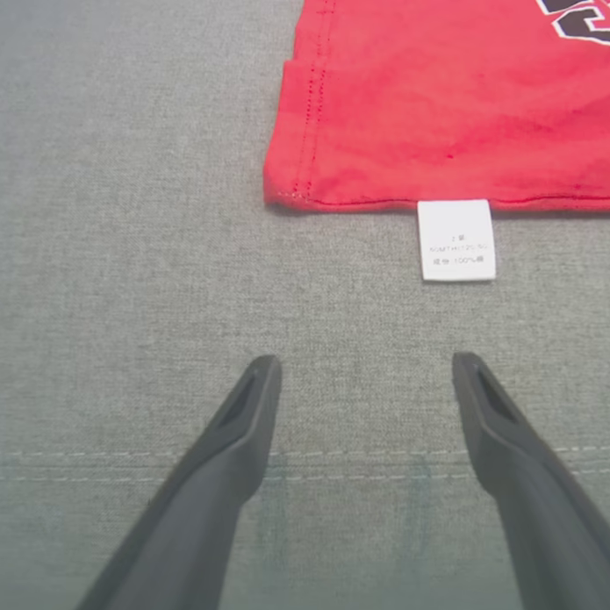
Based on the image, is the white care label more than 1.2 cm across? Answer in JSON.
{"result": true}
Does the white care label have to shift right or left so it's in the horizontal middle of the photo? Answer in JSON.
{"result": "left"}
